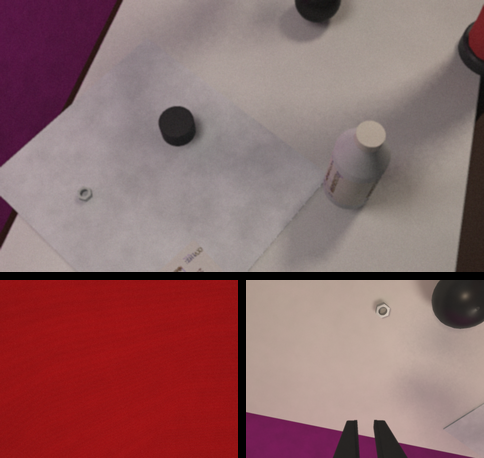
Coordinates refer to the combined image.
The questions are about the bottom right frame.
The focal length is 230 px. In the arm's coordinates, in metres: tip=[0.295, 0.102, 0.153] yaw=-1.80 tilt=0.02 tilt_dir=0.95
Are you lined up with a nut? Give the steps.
Nut: at (385, 312)
Going straight down, the gripper lands at: (354, 299)
Offset right in the image ≈ 0.040 m
Offset up in the image ≈ -0.015 m
Image right, in the arm's axes = (cos(yaw), sin(yaw)) = (cos(-1.80), sin(-1.80)) = (-0.227, -0.974)
Image up, in the arm's axes = (-sin(yaw), cos(yaw)) = (0.974, -0.227)
Move = offset right · image right + offset up · image up = 0.040 · (-0.227, -0.974) + (-0.015) · (0.974, -0.227) = (-0.024, -0.036) m
New position = tip + move = (0.295, 0.102) + (-0.024, -0.036) = (0.271, 0.066) m
Distance to move = √((-0.024)² + (-0.036)²) = 0.043 m
Lined up (within 0.02 m)? 0.043 ≥ 0.02, so no
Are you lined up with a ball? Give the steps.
Ball: at (465, 302)
Going straight down, the gripper lands at: (354, 299)
Offset right in the image ≈ 0.107 m
Offset up in the image ≈ 0.016 m
Image right, in the arm's axes = (cos(yaw), sin(yaw)) = (cos(-1.80), sin(-1.80)) = (-0.227, -0.974)
Image up, in the arm's axes = (-sin(yaw), cos(yaw)) = (0.974, -0.227)
Move = offset right · image right + offset up · image up = 0.107 · (-0.227, -0.974) + 0.016 · (0.974, -0.227) = (-0.009, -0.108) m
New position = tip + move = (0.295, 0.102) + (-0.009, -0.108) = (0.286, -0.006) m
Distance to move = √((-0.009)² + (-0.108)²) = 0.108 m
Lined up (within 0.02 m)? 0.108 ≥ 0.02, so no
